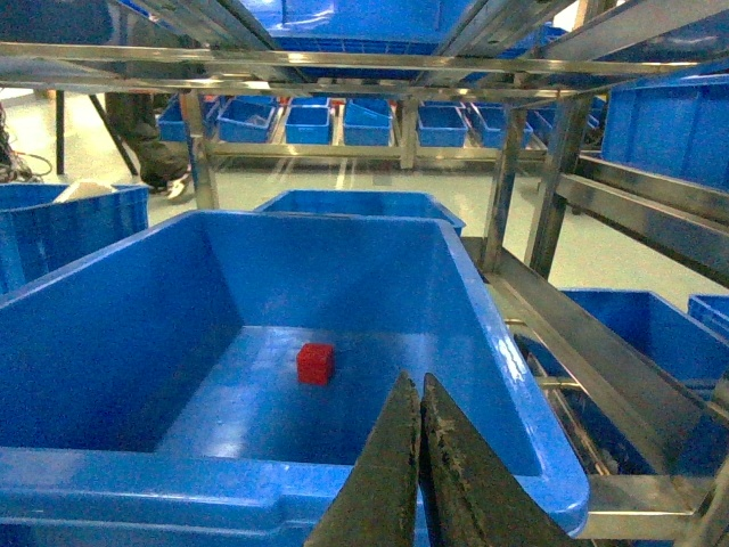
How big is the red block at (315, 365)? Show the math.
Actual span ≈ 4.8 cm
Edges: (315, 343), (315, 384)
Span in the image = 384 − 343 = 41 px
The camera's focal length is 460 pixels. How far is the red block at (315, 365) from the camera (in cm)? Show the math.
Distance from the camera = focal length × actual span / span in the image = 460 × 4.8 / 41 = 53.9 cm
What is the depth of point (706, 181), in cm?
74.0
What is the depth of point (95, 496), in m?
0.161
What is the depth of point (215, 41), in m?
0.409
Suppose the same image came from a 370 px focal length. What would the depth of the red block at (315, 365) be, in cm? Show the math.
Distance from the camera = focal length × actual span / span in the image = 370 × 4.8 / 41 = 43.3 cm
